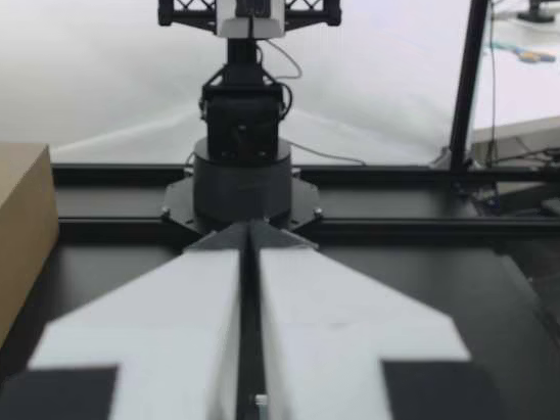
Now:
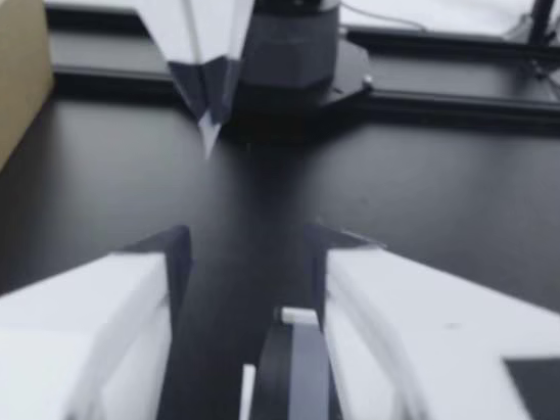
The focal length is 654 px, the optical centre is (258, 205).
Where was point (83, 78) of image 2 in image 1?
[83, 226]
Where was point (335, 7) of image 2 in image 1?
[288, 155]
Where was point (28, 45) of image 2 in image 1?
[40, 204]
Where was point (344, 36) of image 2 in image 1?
[297, 175]
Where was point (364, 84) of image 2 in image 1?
[315, 215]
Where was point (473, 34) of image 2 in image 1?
[405, 165]
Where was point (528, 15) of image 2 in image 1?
[448, 147]
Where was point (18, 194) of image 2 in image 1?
[39, 327]
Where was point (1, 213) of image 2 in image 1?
[26, 343]
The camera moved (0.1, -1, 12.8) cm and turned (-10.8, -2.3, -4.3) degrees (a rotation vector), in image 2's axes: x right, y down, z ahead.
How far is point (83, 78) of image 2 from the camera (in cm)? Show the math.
Same point in image 1: (83, 226)
Lens distortion: small
Without the rotation = (83, 226) rotated by (10.8, 2.3, 4.3) degrees = (112, 90)
Disparity in x = 112 − 83 = 29 px
Pixels from centre = 112 − 258 = -146 px
Depth = (focal length × move right − pixels from centre × move ahead) ÷ disparity = (654 × 0.1 − (-146) × 12.8) ÷ 29 = (65.4 − (-1868.8)) ÷ 29 = 1934.2 ÷ 29 = 66.7 cm
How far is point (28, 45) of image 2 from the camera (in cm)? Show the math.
Same point in image 1: (40, 204)
Lens distortion: small
Without the rotation = (40, 204) rotated by (10.8, 2.3, 4.3) degrees = (70, 64)
Disparity in x = 70 − 28 = 42 px
Pixels from centre = 70 − 258 = -188 px
Depth = (focal length × move right − pixels from centre × move ahead) ÷ disparity = (654 × 0.1 − (-188) × 12.8) ÷ 42 = (65.4 − (-2406.4)) ÷ 42 = 2471.8 ÷ 42 = 58.9 cm
